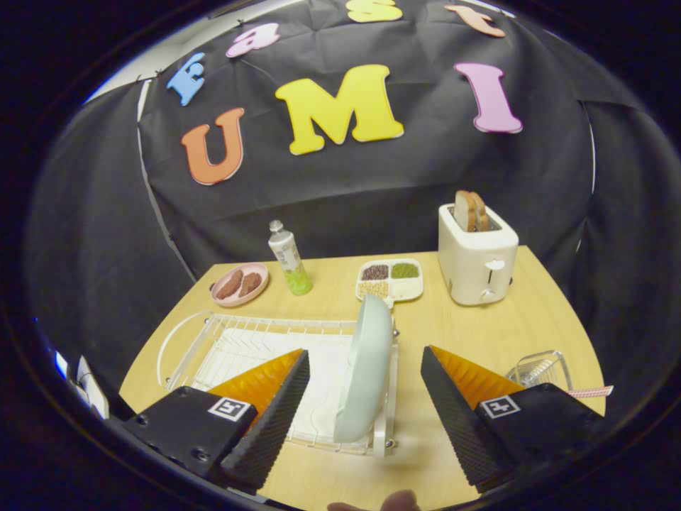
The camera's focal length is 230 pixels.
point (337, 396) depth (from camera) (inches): 12.0
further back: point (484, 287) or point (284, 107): point (284, 107)
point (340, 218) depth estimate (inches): 28.4
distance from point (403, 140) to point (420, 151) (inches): 2.3
